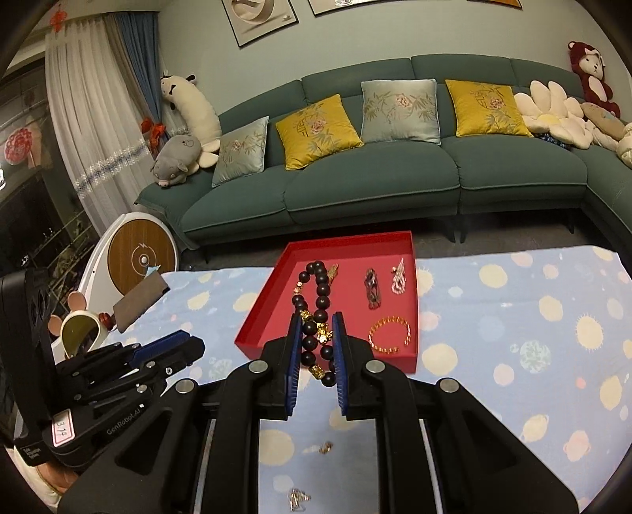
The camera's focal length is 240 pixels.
**Question:** Which is closer to where the photo was taken from, point (407, 292) or point (172, 351)?
**Answer:** point (172, 351)

**Question:** Judging from the image, how far is point (172, 351) from point (407, 292)?
**Answer:** approx. 32.4 cm

**Question:** So which is further, point (303, 424) or point (152, 89)?
**Answer:** point (152, 89)

**Question:** Estimate the true distance between point (251, 397) and point (316, 319).
**Answer:** approx. 7.1 cm

**Question:** distance point (303, 424) and point (152, 89)
**Answer:** approx. 222.5 cm

**Question:** Who's closer to the camera, point (445, 114) or point (251, 397)?
**Answer:** point (251, 397)

